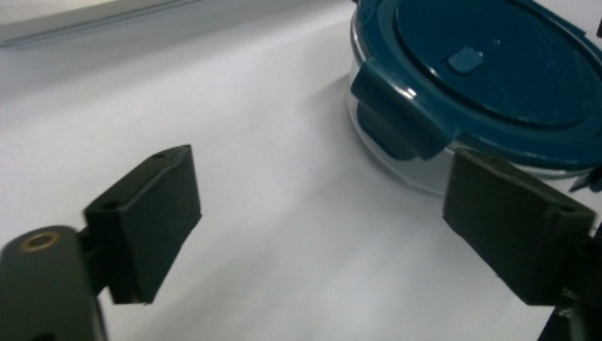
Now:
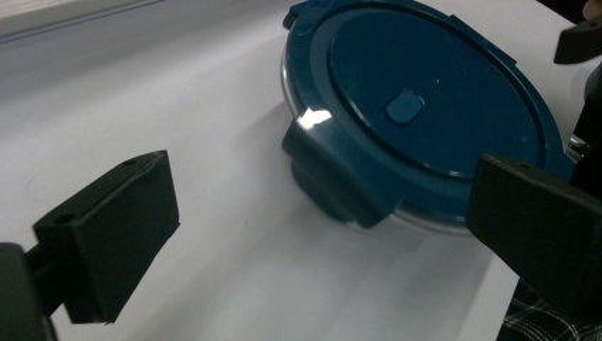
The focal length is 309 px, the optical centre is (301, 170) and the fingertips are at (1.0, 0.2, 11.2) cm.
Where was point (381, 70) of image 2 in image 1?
[444, 29]
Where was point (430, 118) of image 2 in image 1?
[490, 70]
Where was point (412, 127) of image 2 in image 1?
[473, 76]
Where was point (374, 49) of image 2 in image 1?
[438, 12]
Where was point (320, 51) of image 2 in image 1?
[386, 13]
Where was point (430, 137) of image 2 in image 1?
[492, 85]
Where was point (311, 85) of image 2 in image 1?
[379, 38]
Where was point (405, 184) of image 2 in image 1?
[466, 120]
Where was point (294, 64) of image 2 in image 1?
[363, 22]
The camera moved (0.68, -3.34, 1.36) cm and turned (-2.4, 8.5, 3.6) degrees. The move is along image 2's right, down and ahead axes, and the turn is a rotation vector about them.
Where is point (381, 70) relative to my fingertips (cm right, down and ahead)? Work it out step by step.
In image 1: (444, 29)
Lens distortion: small
With the camera's turn undone = (444, 29) rotated by (2.4, -8.5, -3.6) degrees = (385, 14)
Disparity in y = 14 - 70 = -56 px
Pixels from centre = 14 - 170 = -156 px
Depth = (focal length × move down - pixels from centre × move ahead) / disparity = (309 × (-3.34) - (-156) × 1.36) / (-56) = (-1032.06 - (-212.16)) / (-56) = -819.9 / (-56) = 14.6 cm
Right of the camera = (x - centre x) × depth / focal length = (381 - 301) × 14.6 / 309 = 3.8 cm
Down from the camera = (y - centre y) × depth / focal length = (70 - 170) × 14.6 / 309 = -4.7 cm
From the fingertips = (right, down, depth) - fingertips = (3.8, -4.7, 14.6) - (1.0, 0.2, 11.2) = (2.8, -4.9, 3.4) cm
Between the fingers? no
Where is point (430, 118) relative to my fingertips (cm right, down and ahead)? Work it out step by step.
In image 1: (490, 70)
Lens distortion: small
With the camera's turn undone = (490, 70) rotated by (2.4, -8.5, -3.6) degrees = (428, 54)
Disparity in y = 54 - 118 = -64 px
Pixels from centre = 54 - 170 = -116 px
Depth = (focal length × move down - pixels from centre × move ahead) / disparity = (309 × (-3.34) - (-116) × 1.36) / (-64) = (-1032.06 - (-157.76)) / (-64) = -874.3 / (-64) = 13.7 cm
Right of the camera = (x - centre x) × depth / focal length = (430 - 301) × 13.7 / 309 = 5.7 cm
Down from the camera = (y - centre y) × depth / focal length = (118 - 170) × 13.7 / 309 = -2.3 cm
From the fingertips = (right, down, depth) - fingertips = (5.7, -2.3, 13.7) - (1.0, 0.2, 11.2) = (4.7, -2.5, 2.5) cm
Between the fingers? no
